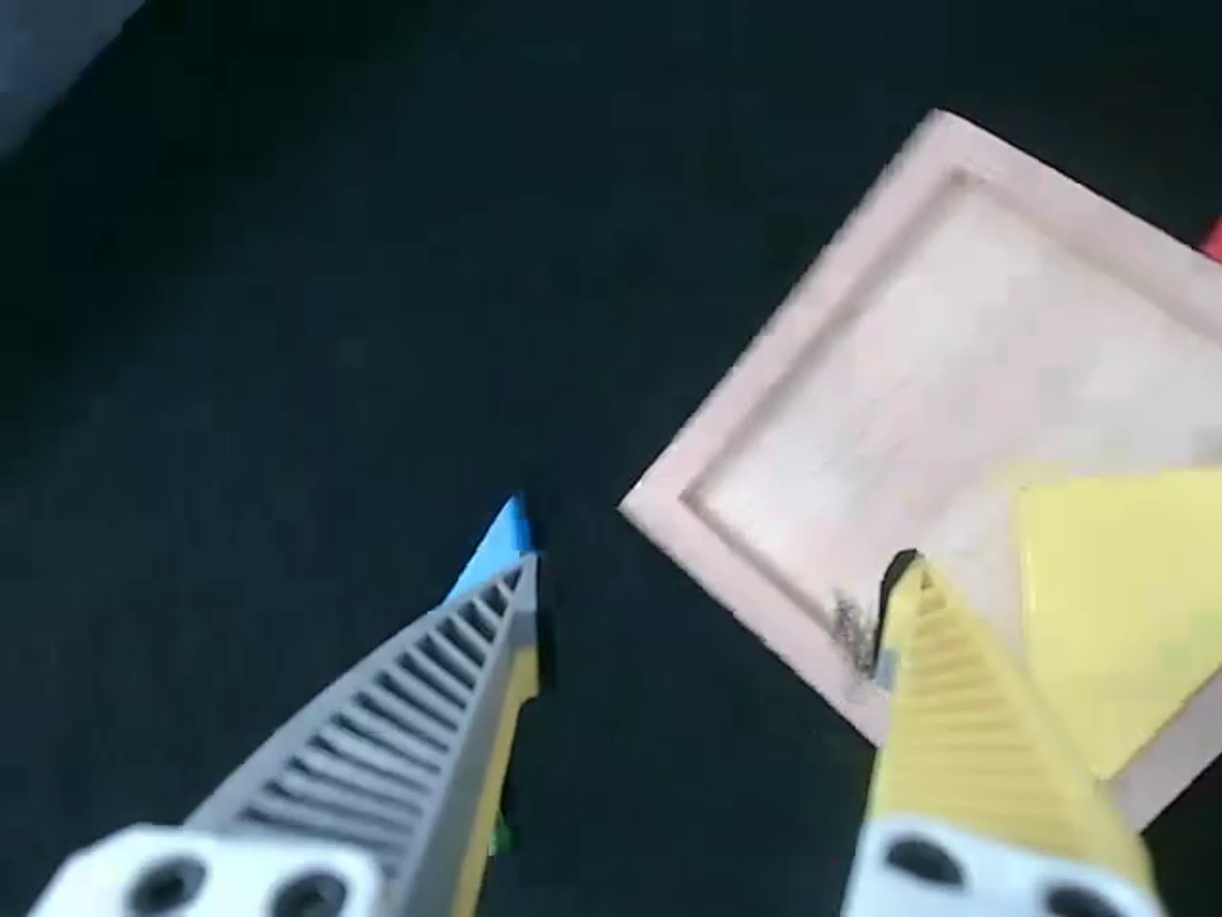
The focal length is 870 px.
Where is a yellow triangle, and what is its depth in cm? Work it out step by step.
Pixel: (1129, 591)
Edges: (1115, 477), (1134, 757)
Apparent size = sqrt((1134 - 1115)^2 + (757 - 477)^2) = 281 px
Real size: about 5.6 cm
Distance = focal length * real size / apparent size = 870 * 5.6 / 281 = 17.3 cm
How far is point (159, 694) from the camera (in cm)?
25.3
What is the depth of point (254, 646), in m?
0.246
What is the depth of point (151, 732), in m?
0.252
